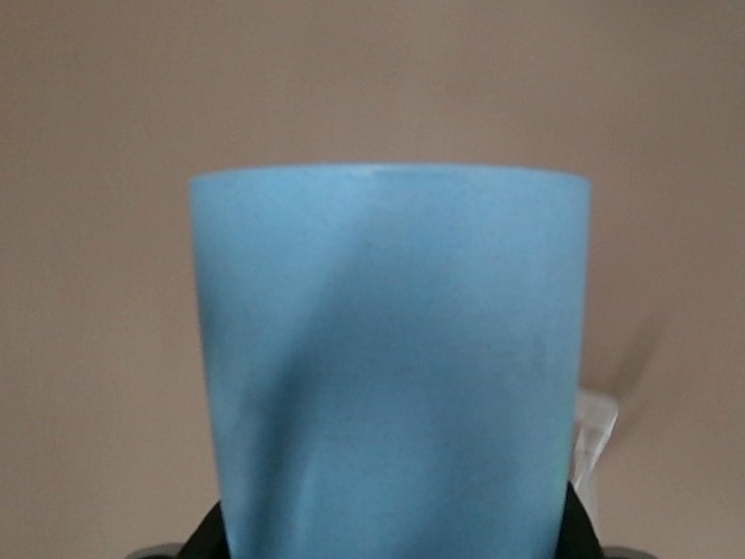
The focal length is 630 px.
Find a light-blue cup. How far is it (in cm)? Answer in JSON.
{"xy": [392, 310], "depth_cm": 9.4}
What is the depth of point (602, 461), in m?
0.58
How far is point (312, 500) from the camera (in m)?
0.10
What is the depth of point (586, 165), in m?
0.45
